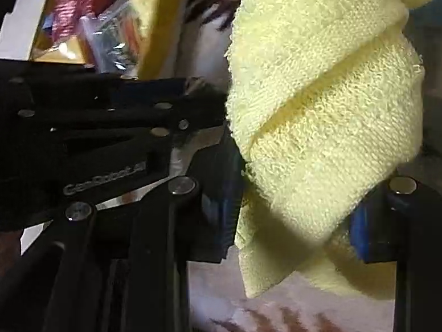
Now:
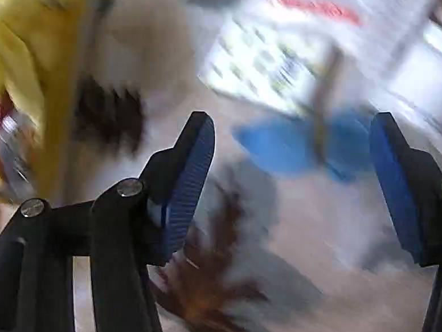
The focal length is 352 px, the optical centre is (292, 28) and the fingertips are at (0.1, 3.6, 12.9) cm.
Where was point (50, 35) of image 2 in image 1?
out of view
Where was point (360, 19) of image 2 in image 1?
out of view
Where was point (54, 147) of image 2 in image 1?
[165, 28]
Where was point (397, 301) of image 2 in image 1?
out of view
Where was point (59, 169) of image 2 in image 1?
[171, 47]
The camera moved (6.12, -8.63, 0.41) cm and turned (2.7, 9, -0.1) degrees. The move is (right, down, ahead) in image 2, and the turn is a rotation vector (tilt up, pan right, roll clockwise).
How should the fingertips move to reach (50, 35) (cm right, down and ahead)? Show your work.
Match in image 1: out of view, so can't triangulate
Depth by eye ≈ 25.5 cm
Right of the camera ≈ -21.1 cm
Down from the camera ≈ 0.7 cm
From the fingertips = (right, down, depth) - fingertips = (-21.1, 0.7, 25.5) - (0.1, 3.6, 12.9) = (-21.2, -2.9, 12.6) cm
Would closing now pinch that exact spot? no
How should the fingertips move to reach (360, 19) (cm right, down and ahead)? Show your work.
Match in image 1: out of view, so can't triangulate
Depth by eye ≈ 20.6 cm
Right of the camera = (x - centre x) * depth / focal length = (360 - 292) * 20.6 / 352 = 4.0 cm
Down from the camera = (y - centre y) * depth / focal length = (19 - 28) * 20.6 / 352 = -0.5 cm
From the fingertips = (right, down, depth) - fingertips = (4.0, -0.5, 20.6) - (0.1, 3.6, 12.9) = (3.9, -4.1, 7.7) cm
Would closing now pinch that exact spot? no
